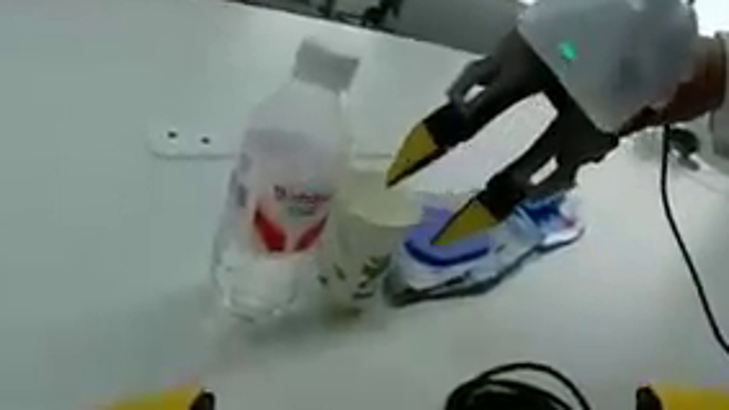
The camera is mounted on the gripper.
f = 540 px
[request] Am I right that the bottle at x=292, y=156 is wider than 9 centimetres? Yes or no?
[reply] no
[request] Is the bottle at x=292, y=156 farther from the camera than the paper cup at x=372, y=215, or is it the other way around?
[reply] the paper cup
